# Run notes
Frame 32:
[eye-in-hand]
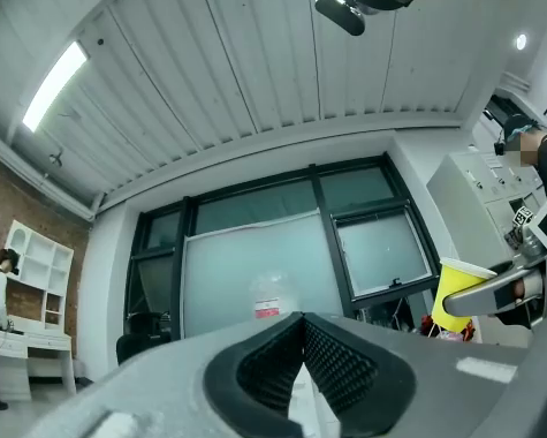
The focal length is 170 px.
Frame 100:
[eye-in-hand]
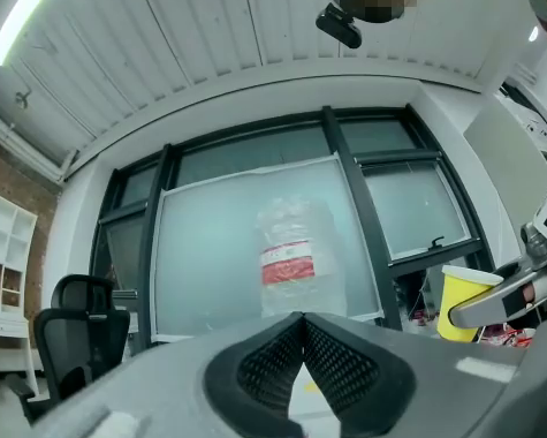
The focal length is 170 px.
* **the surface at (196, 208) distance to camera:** 1.4 meters.
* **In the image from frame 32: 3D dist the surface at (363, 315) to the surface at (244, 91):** 2.2 meters.
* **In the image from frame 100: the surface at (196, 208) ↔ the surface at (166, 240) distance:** 0.4 meters.
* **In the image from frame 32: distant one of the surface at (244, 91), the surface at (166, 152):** The surface at (166, 152).
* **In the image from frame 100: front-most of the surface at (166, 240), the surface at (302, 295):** The surface at (302, 295).
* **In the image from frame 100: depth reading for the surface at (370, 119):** 1.5 meters.
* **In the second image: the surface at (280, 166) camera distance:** 1.4 meters.
